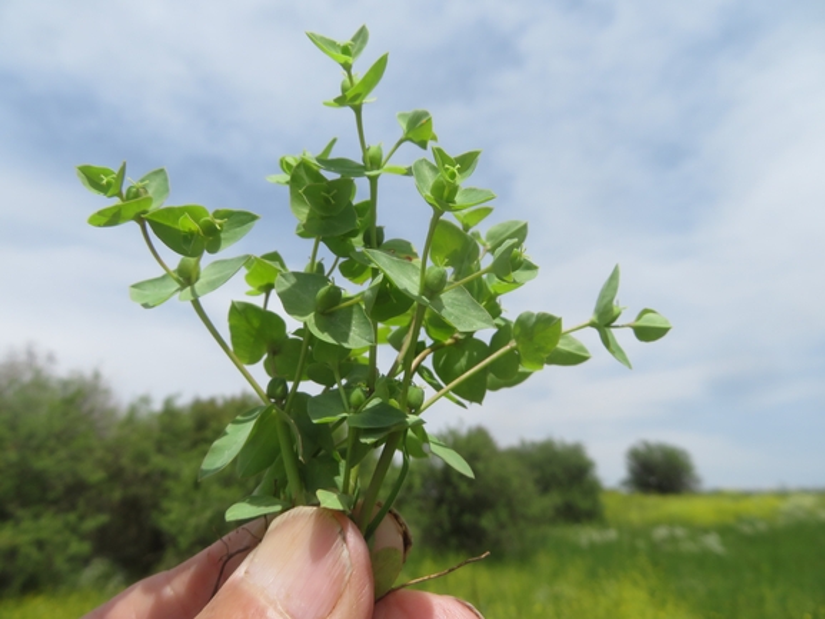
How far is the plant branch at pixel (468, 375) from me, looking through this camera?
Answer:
About 3.9 in.
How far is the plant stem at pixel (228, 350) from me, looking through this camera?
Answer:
About 3.8 in.
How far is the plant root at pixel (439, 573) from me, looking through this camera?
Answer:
About 4.5 in.
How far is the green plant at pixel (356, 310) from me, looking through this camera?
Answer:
About 3.6 in.
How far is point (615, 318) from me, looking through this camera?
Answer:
About 4.0 in.
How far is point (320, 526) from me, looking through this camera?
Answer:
About 3.6 in.
